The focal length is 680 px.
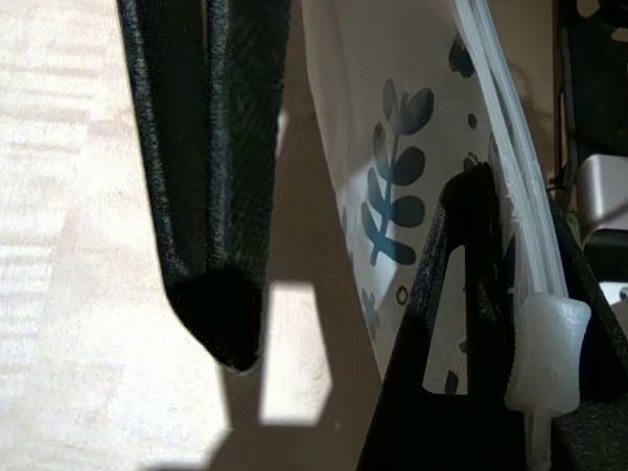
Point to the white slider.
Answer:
(548,348)

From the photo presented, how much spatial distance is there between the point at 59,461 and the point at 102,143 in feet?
0.388

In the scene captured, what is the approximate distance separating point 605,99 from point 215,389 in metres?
0.328

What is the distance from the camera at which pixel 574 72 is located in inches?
17.44

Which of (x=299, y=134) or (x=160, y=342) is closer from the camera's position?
(x=160, y=342)

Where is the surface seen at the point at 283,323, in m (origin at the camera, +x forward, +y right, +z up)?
(0.271, -0.011, -0.034)

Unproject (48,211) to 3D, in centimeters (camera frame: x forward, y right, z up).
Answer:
(27.5, -9.7, 0.9)

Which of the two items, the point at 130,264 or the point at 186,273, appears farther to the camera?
the point at 130,264

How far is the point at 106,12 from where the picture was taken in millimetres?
305

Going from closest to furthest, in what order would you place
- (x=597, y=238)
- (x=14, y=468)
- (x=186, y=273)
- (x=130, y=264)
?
1. (x=186, y=273)
2. (x=14, y=468)
3. (x=130, y=264)
4. (x=597, y=238)

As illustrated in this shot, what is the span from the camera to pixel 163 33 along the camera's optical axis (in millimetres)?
76

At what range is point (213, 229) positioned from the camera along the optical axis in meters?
0.073

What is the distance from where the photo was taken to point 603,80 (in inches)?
17.43

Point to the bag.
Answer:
[382, 87]

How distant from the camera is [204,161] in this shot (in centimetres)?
7.6

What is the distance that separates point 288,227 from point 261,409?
0.236 feet

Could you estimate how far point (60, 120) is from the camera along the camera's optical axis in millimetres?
287

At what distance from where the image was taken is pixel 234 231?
7.4 centimetres
